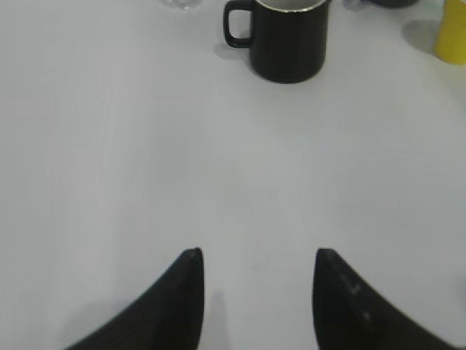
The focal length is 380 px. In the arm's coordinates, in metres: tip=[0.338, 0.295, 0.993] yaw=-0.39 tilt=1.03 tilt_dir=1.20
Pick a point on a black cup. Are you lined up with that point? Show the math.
Black cup: pixel (287, 40)
Going straight down, the gripper lands: below the image
Gap right in the image: about 0.032 m
Gap up in the image: about 0.299 m
Image right, in the arm's axes = (cos(yaw), sin(yaw)) = (cos(-0.39), sin(-0.39)) = (0.925, -0.380)
Image up, in the arm's axes = (-sin(yaw), cos(yaw)) = (0.380, 0.925)
Move = gap right * image right + gap up * image up = 0.032 * (0.925, -0.380) + 0.299 * (0.380, 0.925) = (0.143, 0.264) m
Target = tip + move = (0.338, 0.295) + (0.143, 0.264) = (0.481, 0.559) m
Distance to move = sqrt(0.143^2 + 0.264^2) = 0.300 m
Lined up (within 0.02 m)? 0.300 >= 0.02, so no
